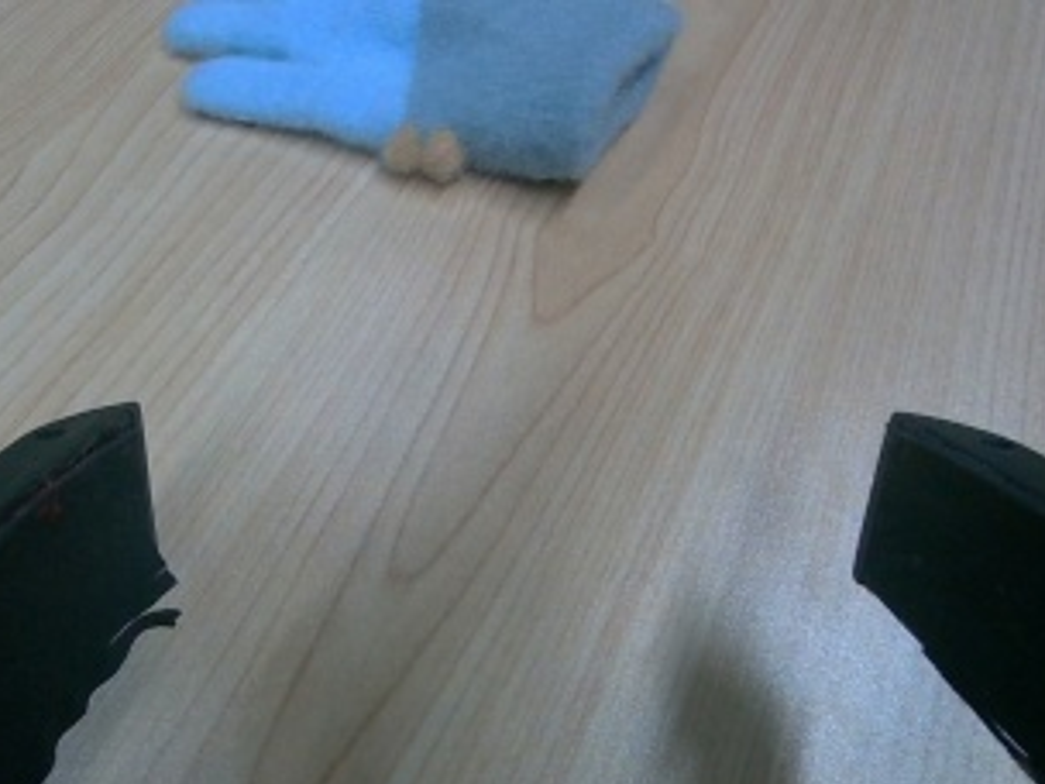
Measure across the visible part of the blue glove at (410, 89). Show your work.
Real size ≈ 11.2 cm
Endpoints: (187, 89), (647, 89)
Size in pixels = 647 − 187 = 460 px
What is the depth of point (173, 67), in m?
0.20
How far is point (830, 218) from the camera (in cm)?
16.0
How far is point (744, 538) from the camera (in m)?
0.12
